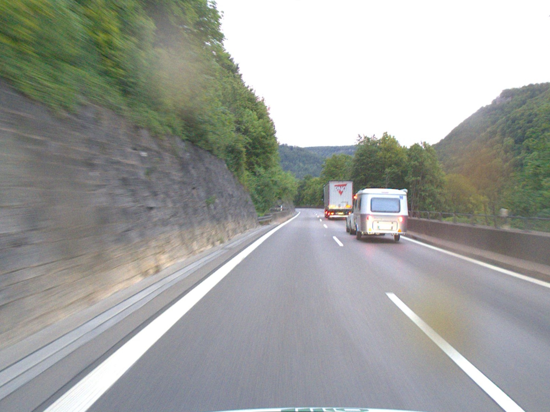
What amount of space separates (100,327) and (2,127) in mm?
2859

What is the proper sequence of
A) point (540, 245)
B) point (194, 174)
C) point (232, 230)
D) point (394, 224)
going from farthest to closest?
point (232, 230), point (394, 224), point (194, 174), point (540, 245)

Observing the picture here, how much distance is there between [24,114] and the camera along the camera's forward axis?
8.31m

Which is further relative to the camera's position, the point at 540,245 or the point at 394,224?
the point at 394,224

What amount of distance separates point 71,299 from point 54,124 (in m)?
3.17

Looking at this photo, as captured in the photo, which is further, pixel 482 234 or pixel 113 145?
pixel 482 234

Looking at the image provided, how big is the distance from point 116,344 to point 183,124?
15999mm

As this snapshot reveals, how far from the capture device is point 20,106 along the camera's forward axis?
27.1 ft

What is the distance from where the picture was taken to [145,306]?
8.29 meters

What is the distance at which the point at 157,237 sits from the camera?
1304 cm

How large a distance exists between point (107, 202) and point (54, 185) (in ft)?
6.81

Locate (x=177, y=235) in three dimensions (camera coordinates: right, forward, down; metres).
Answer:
(-2.61, 15.00, 0.76)

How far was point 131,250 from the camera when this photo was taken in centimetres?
1088

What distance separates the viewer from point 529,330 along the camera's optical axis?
6904 millimetres

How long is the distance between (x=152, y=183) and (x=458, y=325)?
9260 millimetres

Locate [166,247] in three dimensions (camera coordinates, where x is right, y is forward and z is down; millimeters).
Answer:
(-2616, 13508, 956)

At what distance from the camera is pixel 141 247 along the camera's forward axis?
11.6m

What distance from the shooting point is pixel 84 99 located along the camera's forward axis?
1156 centimetres

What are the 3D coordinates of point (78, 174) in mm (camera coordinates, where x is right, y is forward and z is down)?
(-3340, 9585, -510)

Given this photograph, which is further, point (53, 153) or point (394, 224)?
point (394, 224)

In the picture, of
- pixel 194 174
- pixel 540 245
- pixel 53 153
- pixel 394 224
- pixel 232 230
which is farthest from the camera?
pixel 232 230

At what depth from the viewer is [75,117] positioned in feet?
34.2

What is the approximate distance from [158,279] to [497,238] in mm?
11139
